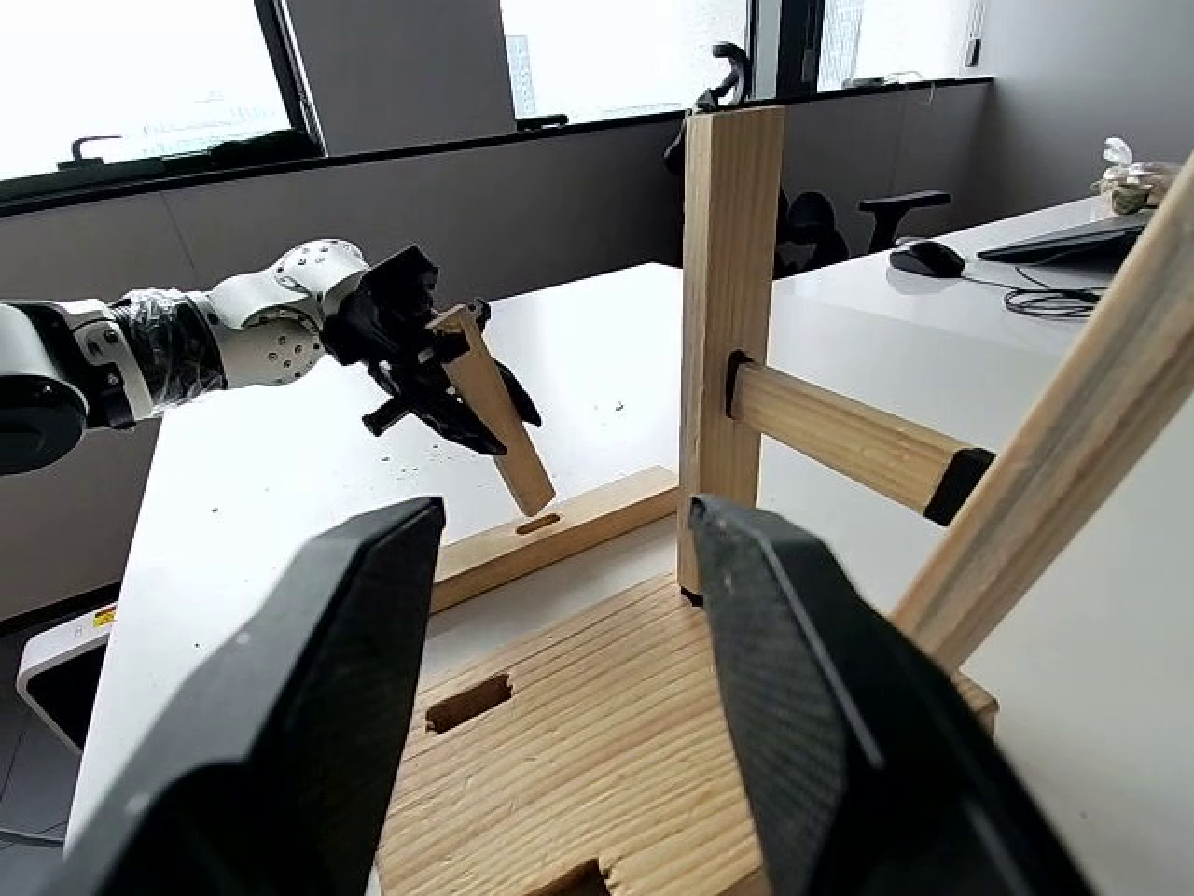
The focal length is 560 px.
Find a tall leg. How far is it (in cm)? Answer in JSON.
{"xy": [735, 148], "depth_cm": 20.8}
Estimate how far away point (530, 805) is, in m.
0.202
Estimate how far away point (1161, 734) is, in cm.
22.2
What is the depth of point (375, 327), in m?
0.323
